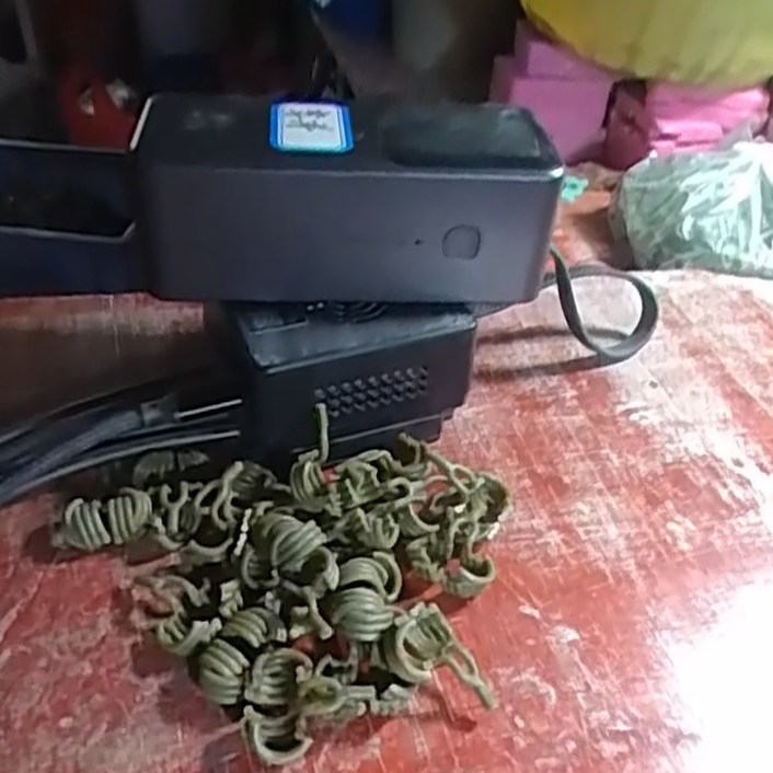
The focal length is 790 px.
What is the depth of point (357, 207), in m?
0.232
